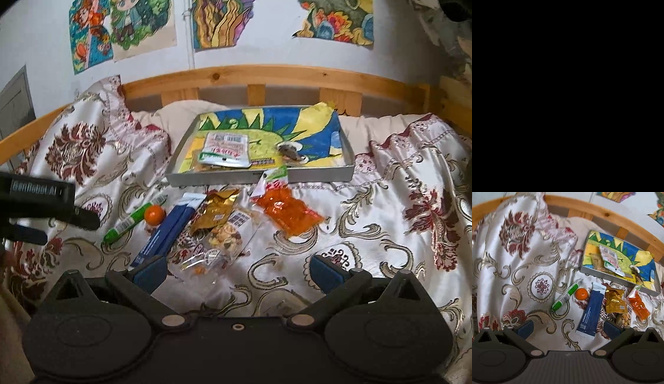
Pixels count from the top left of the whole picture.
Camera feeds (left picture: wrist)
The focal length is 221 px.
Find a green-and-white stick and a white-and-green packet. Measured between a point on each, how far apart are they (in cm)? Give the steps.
Green-and-white stick: pixel (133, 221), depth ≈ 33.2 cm
White-and-green packet: pixel (225, 149), depth ≈ 43.2 cm
Difference across the image ≈ 20.1 cm
Depth difference = 43.2 − 33.2 = 10.0 cm
Distance = √(difference across the image² + depth difference²) = √(20.1² + 10.0²) = 22.5 cm
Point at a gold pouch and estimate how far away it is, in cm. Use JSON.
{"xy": [217, 211], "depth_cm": 31.3}
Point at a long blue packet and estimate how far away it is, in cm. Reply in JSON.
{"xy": [167, 230], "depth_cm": 30.9}
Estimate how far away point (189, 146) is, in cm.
51.1
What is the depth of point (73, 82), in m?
0.63
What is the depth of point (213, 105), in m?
0.56
